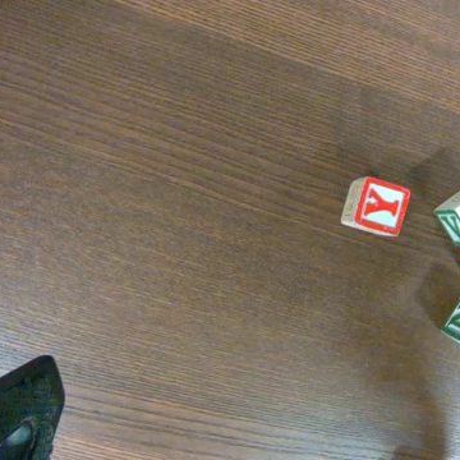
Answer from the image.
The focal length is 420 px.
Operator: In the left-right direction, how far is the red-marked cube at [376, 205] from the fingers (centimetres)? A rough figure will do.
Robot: Right by 7 centimetres
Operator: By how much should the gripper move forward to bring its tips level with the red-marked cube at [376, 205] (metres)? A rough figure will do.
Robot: 0.16 metres
